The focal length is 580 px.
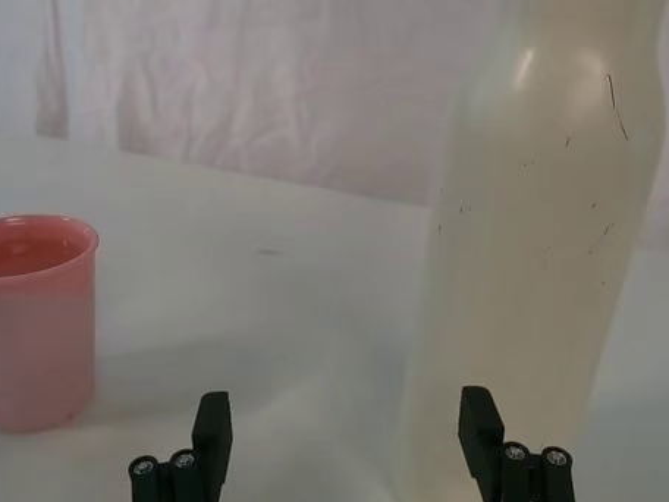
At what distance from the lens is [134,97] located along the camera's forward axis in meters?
0.706

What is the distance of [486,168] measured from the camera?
172 mm

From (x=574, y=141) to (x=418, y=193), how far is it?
470 mm

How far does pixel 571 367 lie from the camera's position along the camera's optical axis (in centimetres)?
19.1

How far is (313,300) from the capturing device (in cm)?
39.4

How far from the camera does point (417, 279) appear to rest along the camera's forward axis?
43.1 centimetres

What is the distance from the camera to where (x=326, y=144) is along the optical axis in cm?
64.3

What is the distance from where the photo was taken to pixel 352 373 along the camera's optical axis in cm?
32.3

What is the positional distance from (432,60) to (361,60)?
0.074 metres

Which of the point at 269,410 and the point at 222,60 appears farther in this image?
the point at 222,60

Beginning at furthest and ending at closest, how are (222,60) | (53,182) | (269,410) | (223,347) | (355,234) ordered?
(222,60) → (53,182) → (355,234) → (223,347) → (269,410)

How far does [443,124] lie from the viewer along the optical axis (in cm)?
58.8

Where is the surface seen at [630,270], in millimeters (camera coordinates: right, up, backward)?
(240, -16, -473)

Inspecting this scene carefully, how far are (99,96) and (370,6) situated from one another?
1.228 ft

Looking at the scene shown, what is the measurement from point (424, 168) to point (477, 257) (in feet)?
1.450

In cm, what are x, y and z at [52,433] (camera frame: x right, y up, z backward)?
(-13.0, -8.4, -26.6)

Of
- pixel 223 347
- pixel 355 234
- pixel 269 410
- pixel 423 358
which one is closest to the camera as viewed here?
pixel 423 358

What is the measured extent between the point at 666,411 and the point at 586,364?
15.6 cm

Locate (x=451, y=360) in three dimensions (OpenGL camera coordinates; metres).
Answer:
(0.040, -0.037, -0.202)

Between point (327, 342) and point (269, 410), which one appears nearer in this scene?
point (269, 410)

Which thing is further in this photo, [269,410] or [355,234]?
[355,234]

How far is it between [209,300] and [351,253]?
0.129 meters

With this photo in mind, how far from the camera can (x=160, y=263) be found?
428 mm
